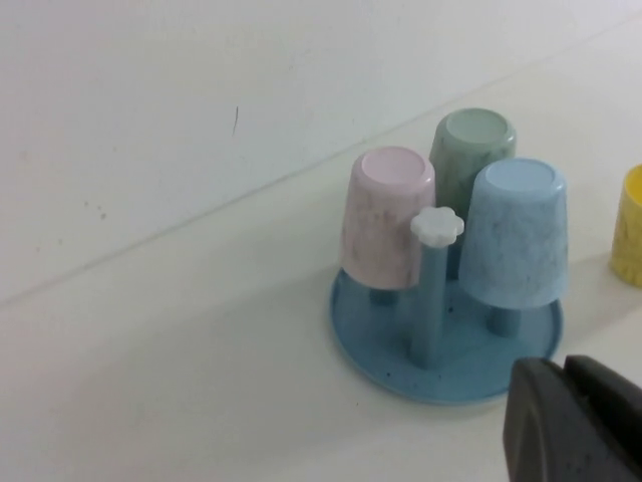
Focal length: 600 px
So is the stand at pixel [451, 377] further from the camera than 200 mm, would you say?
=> Yes
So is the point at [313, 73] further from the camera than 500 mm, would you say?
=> Yes
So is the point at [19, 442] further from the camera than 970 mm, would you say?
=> No
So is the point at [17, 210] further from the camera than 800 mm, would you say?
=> No
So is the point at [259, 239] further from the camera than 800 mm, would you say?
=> No
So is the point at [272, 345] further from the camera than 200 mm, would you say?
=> Yes
